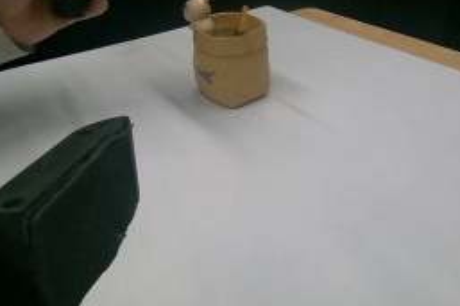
true width of the cup ... 72mm
the cup observed depth ... 371mm
max dimension of the cup ... 104mm
